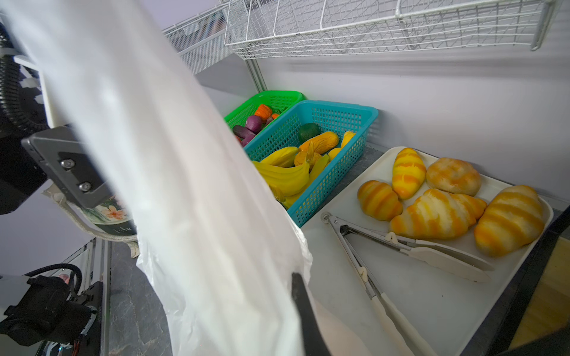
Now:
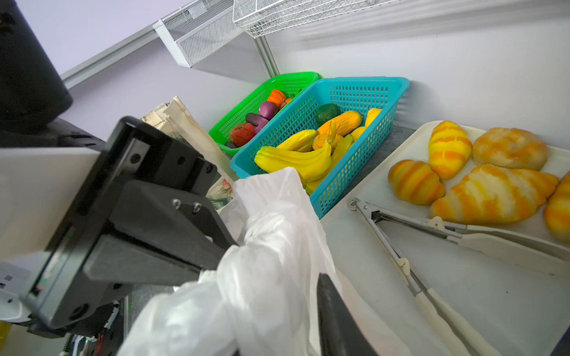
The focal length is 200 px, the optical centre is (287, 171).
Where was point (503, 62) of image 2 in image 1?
[449, 104]
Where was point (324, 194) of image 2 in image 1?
[301, 208]
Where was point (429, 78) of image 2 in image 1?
[395, 110]
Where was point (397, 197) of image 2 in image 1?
[364, 212]
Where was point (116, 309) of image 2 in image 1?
[93, 315]
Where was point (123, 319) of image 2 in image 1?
[100, 325]
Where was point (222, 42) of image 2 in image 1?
[213, 61]
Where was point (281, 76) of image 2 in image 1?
[268, 92]
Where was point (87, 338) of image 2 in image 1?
[62, 345]
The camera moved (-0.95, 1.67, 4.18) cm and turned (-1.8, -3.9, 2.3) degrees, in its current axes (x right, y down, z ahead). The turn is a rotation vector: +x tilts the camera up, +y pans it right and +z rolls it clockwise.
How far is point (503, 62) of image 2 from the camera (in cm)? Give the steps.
In image 1: (449, 104)
Lens distortion: small, but non-square pixels can throw off triangulation
Depth by eye ≈ 30.9 cm
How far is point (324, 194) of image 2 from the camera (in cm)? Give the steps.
In image 1: (301, 208)
Lens distortion: small
With the camera's turn undone = (301, 208) rotated by (1.8, 3.9, -2.3) degrees = (316, 201)
Parallax in x = 316 − 324 = -8 px, too small to triangulate
Depth by eye ≈ 34.4 cm
